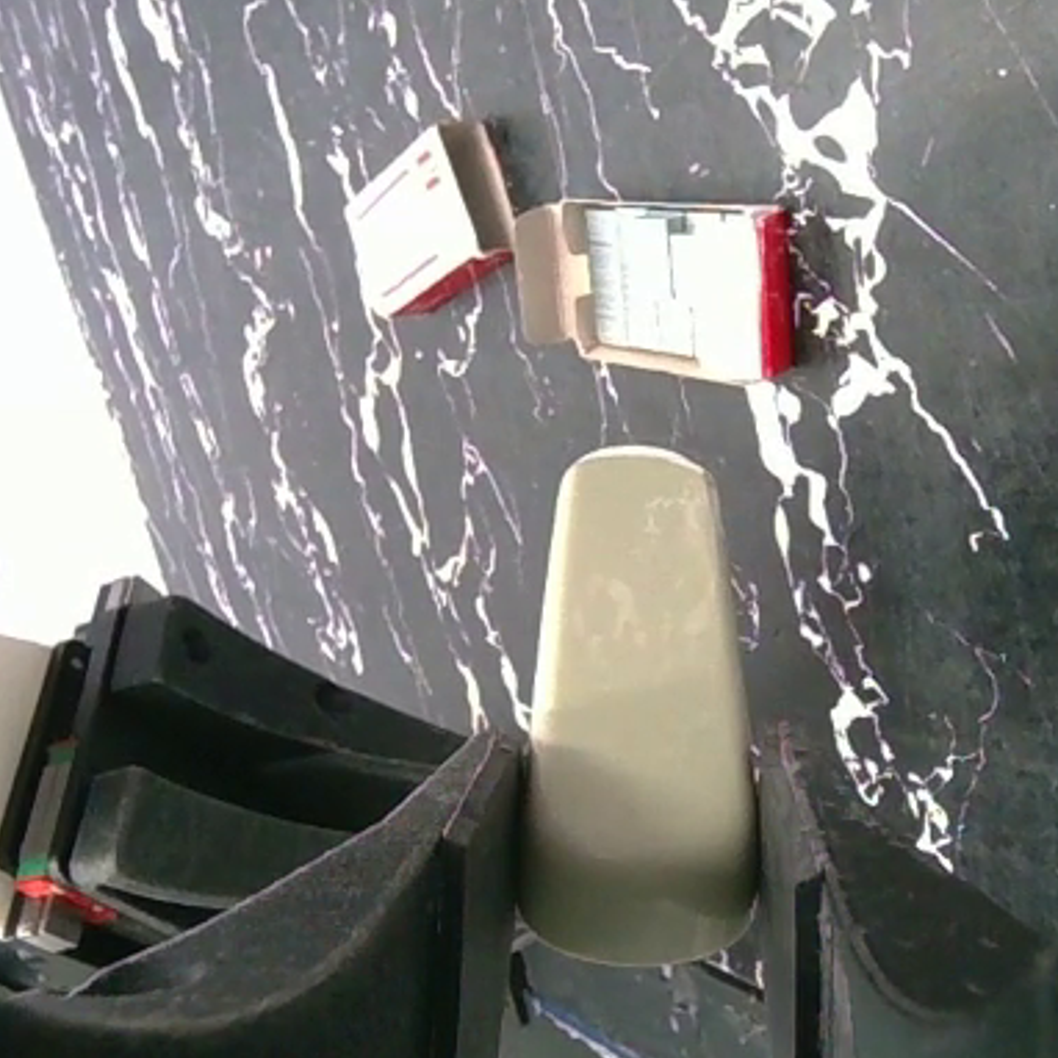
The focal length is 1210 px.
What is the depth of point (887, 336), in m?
0.26
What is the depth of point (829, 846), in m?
0.10
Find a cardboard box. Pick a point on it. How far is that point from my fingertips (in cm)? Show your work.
Where the fingertips would meet: pixel (639, 753), depth: about 14.9 cm
Cardboard box: pixel (655, 281), depth: about 29.1 cm
Forward = object depth - fingertip depth = 29.1 - 14.9 = 14.2 cm
Right of the fingertips: about -0.4 cm
Down from the fingertips: about -9.7 cm
Distance = sqrt(forward^2 + right^2 + down^2) = sqrt(14.2^2 + (-0.4)^2 + (-9.7)^2) = 17.2 cm
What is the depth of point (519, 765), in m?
0.14
